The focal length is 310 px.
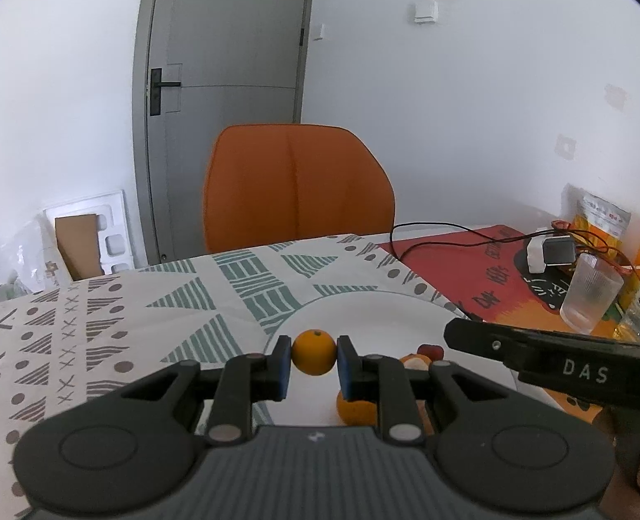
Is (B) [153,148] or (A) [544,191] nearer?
(A) [544,191]

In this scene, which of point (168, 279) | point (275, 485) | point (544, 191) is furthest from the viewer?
point (544, 191)

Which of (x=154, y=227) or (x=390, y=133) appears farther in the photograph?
(x=154, y=227)

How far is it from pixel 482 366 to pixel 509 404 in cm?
20.5

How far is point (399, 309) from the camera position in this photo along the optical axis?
29.5 centimetres

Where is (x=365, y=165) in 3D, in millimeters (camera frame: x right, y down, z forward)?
(114, -238, 740)

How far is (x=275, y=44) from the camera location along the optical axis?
1.303 meters

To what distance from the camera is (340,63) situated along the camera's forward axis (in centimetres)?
118.4

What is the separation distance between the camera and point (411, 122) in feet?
3.104

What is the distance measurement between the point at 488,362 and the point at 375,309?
4.78 inches

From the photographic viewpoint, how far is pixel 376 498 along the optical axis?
0.130ft

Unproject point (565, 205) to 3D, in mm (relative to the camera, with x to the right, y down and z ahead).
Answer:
(597, -137, 561)

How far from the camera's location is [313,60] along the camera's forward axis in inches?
53.63

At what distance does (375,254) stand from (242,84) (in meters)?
1.337

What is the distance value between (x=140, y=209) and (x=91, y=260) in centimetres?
37.0

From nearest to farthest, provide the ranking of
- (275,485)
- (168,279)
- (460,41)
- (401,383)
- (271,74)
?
1. (275,485)
2. (401,383)
3. (168,279)
4. (460,41)
5. (271,74)

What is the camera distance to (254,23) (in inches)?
46.76

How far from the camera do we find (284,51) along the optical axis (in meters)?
1.345

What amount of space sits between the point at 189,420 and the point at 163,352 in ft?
0.674

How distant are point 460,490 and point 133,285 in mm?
384

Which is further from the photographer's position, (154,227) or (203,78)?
(154,227)

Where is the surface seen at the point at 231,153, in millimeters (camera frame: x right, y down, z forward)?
(-180, -219, 589)

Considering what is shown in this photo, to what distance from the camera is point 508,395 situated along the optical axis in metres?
0.066
